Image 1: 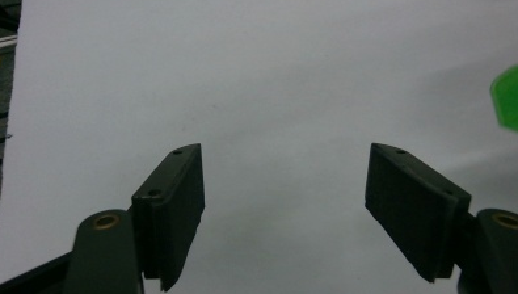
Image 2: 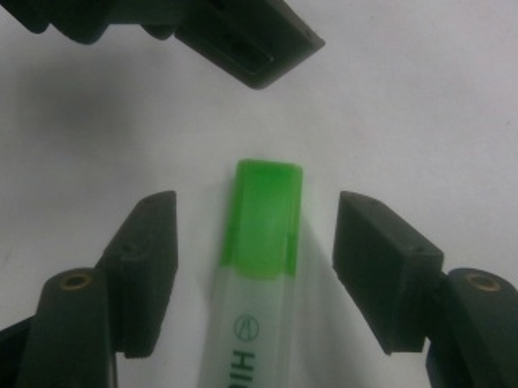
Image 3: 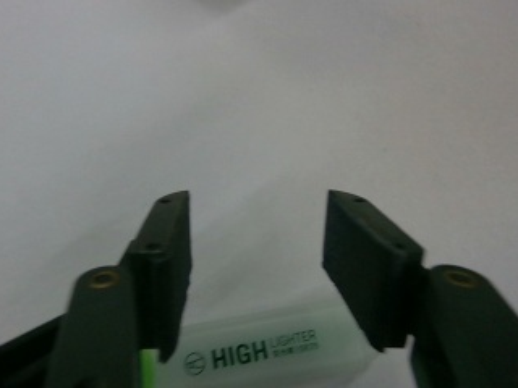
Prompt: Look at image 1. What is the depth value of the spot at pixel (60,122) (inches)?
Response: 6.5 inches

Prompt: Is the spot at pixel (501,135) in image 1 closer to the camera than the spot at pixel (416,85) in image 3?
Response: yes

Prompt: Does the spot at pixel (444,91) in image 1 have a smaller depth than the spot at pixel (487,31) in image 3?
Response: yes

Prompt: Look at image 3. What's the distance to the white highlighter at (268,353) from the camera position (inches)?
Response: 5.4 inches

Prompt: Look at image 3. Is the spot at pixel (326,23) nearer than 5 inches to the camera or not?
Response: no

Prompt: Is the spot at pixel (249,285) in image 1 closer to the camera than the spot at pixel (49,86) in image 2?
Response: yes

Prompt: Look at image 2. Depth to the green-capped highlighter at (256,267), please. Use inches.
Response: 4.7 inches

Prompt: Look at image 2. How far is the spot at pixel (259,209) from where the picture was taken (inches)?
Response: 5.0 inches

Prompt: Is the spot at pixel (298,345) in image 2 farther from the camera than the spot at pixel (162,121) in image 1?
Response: no

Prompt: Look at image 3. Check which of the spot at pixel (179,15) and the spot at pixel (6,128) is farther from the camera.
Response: the spot at pixel (179,15)

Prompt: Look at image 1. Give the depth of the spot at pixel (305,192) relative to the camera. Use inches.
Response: 5.6 inches

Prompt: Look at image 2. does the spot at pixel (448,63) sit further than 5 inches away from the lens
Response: yes

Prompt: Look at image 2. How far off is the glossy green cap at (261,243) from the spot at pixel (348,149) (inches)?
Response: 2.1 inches

